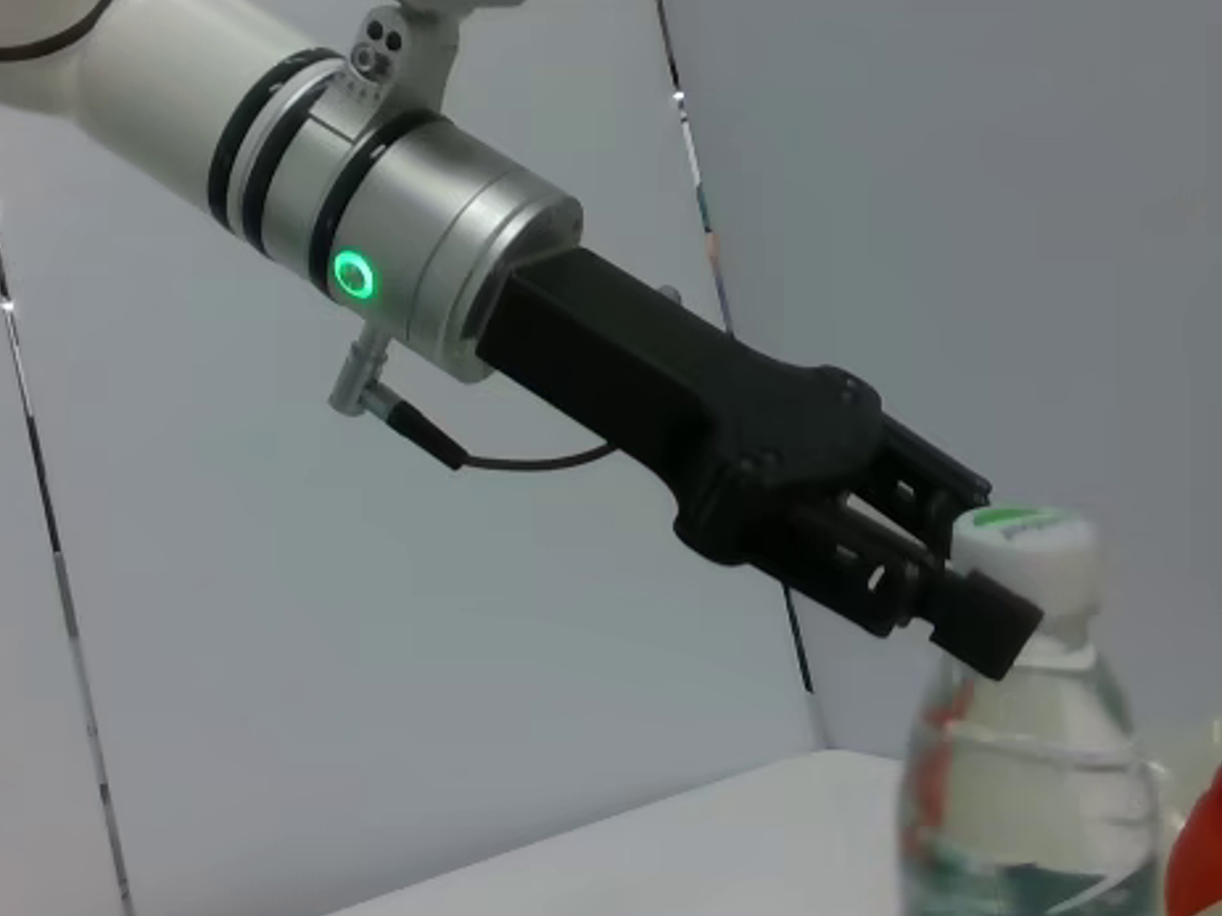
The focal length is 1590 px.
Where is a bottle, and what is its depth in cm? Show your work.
Location: (1017, 785)
Opposite edges: (909, 751), (1136, 751)
Apparent size = 1136 - 909 = 227 px
Actual size: about 5.8 cm
Distance = focal length * actual size / apparent size = 1590 * 5.8 / 227 = 40.6 cm
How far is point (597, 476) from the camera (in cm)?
94.3
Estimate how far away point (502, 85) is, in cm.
94.5
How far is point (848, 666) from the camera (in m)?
0.938
